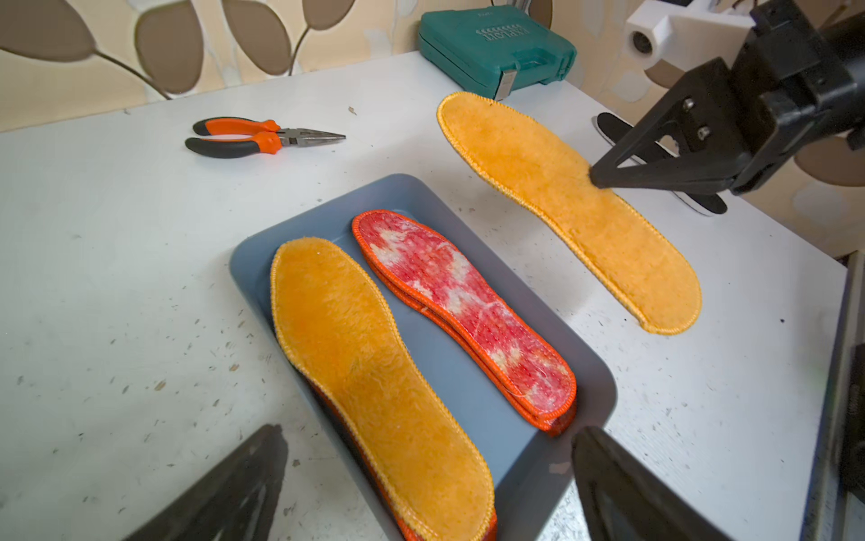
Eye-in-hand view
1. How far do the fingertips need to slide left or right to match up with the yellow insole near column 515, row 153?
0.066m to the right
2. How much more must the gripper move forward for its fingers to be level with the yellow insole near column 515, row 153?
~0.188m
3. How close are the fingertips to the red-speckled insole near column 416, row 260, distance-wise?
~0.191m
